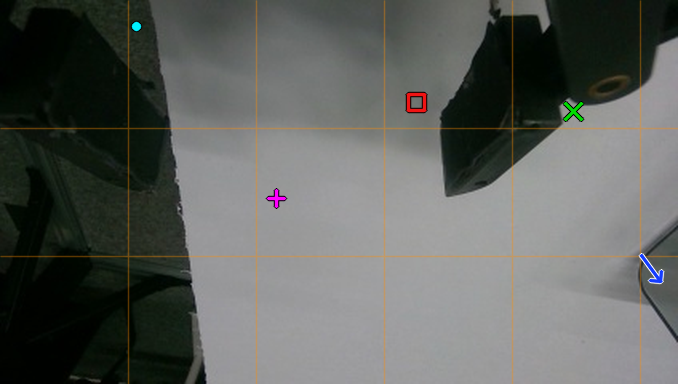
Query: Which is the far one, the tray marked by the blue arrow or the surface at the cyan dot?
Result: The surface at the cyan dot.
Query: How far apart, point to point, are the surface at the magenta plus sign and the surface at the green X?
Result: About 12.0 centimeters.
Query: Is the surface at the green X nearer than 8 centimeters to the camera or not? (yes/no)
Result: No.
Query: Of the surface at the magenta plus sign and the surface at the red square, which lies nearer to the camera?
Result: The surface at the red square.
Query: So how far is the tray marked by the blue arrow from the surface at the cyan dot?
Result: About 88.1 centimeters.
